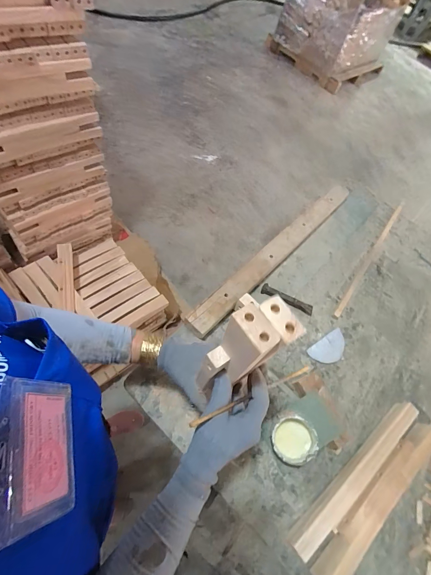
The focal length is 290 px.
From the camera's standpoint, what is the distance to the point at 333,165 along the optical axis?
7.254 feet

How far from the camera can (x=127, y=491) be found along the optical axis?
3.673 feet

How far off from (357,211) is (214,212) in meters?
1.118

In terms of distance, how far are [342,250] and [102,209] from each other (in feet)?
3.390

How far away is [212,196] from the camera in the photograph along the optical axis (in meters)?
2.025

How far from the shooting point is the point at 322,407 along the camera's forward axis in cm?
60.0

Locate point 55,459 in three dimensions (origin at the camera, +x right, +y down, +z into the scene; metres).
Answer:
(-0.129, 0.139, 0.232)

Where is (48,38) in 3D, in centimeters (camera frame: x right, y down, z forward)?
(-44.3, -66.1, 76.1)

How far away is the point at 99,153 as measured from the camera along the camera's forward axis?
3.608 feet

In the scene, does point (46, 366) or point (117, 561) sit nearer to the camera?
point (46, 366)

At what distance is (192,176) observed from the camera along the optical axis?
83.56 inches

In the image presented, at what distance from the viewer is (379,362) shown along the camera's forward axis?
28.15 inches

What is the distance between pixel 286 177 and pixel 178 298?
1453 millimetres

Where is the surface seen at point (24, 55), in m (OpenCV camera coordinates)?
(-0.502, -0.612, 0.756)

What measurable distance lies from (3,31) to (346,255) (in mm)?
1070

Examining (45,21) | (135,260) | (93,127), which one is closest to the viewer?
(45,21)

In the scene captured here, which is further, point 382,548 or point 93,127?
point 93,127

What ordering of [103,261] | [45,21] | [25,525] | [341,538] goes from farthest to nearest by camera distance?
[103,261] → [45,21] → [341,538] → [25,525]

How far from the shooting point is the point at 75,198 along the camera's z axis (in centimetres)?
116.4

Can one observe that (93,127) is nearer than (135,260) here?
Yes

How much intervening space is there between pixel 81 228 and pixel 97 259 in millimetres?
206

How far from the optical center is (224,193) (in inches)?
81.23

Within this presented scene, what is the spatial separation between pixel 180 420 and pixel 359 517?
36.3cm
